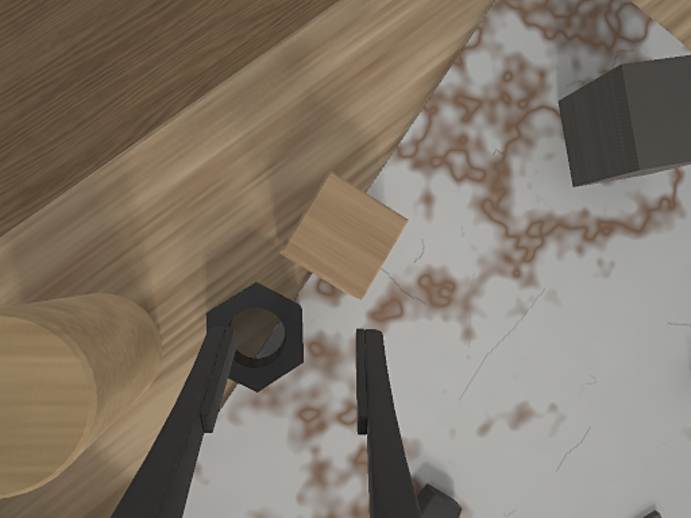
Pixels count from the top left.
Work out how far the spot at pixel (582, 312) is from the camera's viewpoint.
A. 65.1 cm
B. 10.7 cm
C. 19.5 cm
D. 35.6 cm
C.
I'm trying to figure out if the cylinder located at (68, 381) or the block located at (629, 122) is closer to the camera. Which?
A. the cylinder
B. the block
A.
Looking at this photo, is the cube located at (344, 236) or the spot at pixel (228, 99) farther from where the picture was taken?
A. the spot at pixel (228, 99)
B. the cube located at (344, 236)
A.
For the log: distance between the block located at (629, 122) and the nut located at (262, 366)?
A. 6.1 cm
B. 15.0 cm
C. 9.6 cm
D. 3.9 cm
B.
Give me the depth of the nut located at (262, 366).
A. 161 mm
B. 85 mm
A.
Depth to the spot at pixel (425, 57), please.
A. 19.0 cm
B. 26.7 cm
A.
